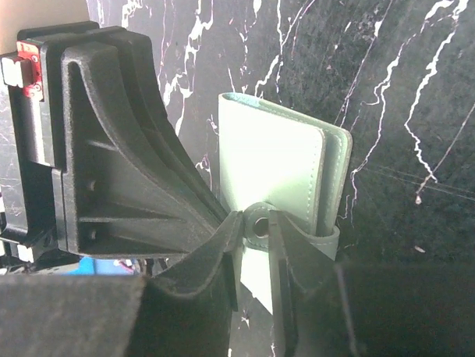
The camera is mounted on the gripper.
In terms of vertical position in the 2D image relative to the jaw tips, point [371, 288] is further down.
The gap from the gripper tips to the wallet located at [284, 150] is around 0.032 metres.
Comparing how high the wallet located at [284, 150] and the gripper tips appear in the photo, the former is higher.
